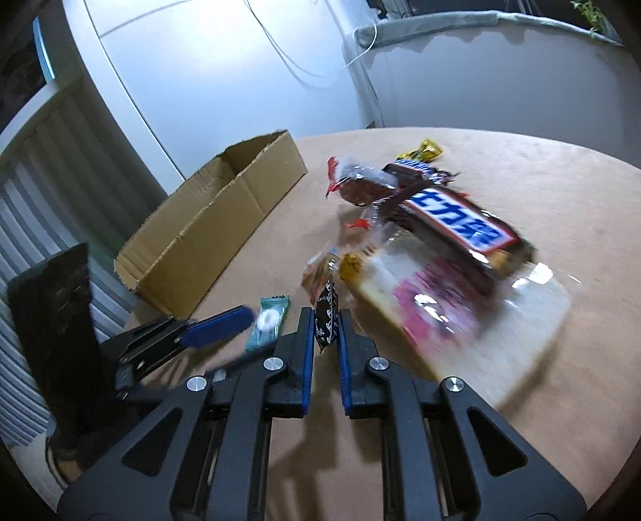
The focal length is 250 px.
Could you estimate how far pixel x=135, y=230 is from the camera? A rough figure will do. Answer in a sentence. Pixel x=135, y=230 appears at a camera distance of 15 inches.
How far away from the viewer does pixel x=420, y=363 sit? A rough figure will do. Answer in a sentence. In this image, the depth of pixel x=420, y=363 is roughly 4 inches.
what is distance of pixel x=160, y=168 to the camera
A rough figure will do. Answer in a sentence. Pixel x=160, y=168 has a depth from the camera of 12 inches.
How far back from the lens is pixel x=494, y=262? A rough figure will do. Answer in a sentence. Pixel x=494, y=262 is at a depth of 3 inches.
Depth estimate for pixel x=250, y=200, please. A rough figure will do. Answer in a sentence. The scene depth at pixel x=250, y=200 is 10 inches.
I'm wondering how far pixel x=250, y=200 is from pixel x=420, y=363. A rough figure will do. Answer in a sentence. Pixel x=420, y=363 and pixel x=250, y=200 sit about 9 inches from each other.
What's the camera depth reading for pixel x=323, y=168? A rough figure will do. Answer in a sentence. The estimated depth of pixel x=323, y=168 from the camera is 12 inches.
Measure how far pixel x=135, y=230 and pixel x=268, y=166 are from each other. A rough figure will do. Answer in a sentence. The distance separating pixel x=135, y=230 and pixel x=268, y=166 is roughly 13 inches.
